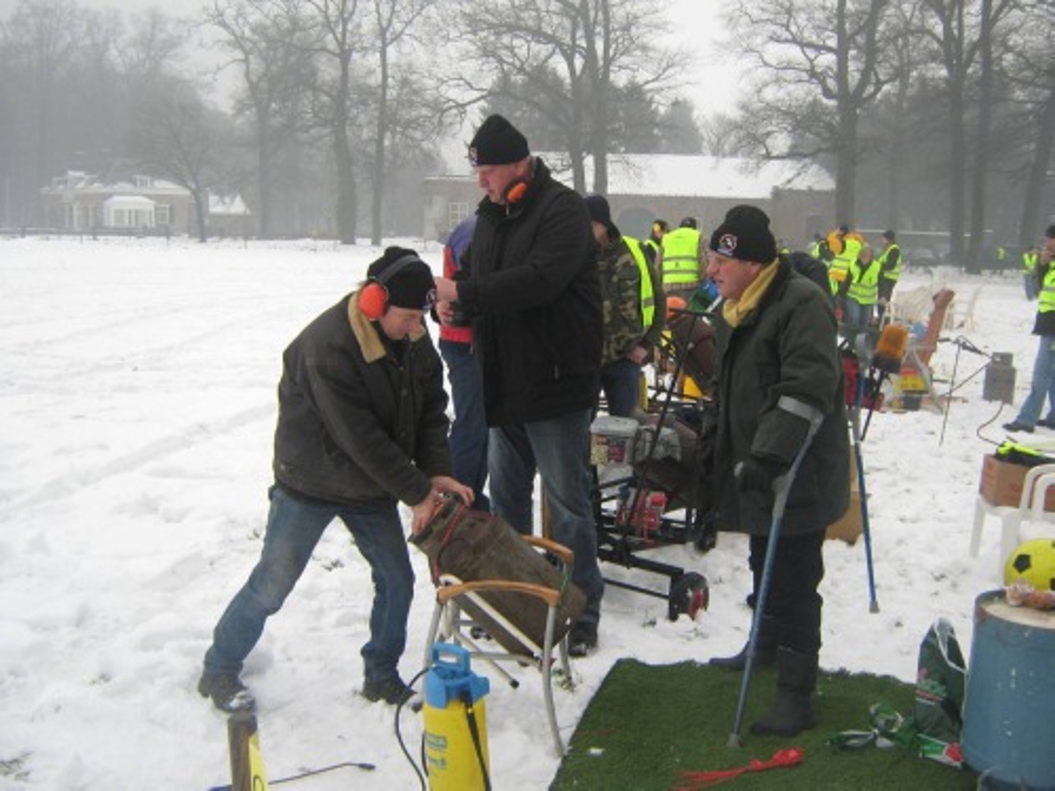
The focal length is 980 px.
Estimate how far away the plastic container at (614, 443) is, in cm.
531.6
